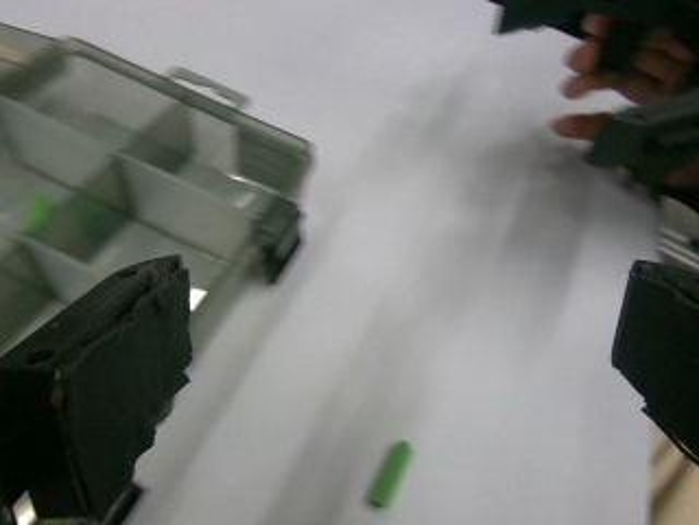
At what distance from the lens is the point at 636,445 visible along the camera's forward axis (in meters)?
0.205

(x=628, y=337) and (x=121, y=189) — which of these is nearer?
(x=628, y=337)

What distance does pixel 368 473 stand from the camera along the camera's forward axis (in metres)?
0.179

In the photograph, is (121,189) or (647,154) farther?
(121,189)

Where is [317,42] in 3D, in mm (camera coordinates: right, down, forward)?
(-22, -151, 326)

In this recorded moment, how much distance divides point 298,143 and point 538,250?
0.467 feet

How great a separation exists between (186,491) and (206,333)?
56 millimetres

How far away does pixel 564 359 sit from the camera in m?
0.223

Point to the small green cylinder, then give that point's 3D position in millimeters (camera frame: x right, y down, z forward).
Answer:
(389, 471), at (15, 78, 177)

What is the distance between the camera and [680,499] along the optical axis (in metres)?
0.195

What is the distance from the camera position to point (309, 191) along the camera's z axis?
9.88 inches

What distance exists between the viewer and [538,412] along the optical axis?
205mm

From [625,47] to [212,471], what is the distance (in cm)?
26.5

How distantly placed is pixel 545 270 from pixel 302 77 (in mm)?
188

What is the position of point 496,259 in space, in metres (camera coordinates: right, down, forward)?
(0.078, -0.002, 0.249)

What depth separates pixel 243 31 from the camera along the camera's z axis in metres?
0.318

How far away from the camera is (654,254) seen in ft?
0.899

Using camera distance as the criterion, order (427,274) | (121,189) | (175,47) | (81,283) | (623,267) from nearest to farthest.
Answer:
1. (81,283)
2. (121,189)
3. (427,274)
4. (623,267)
5. (175,47)
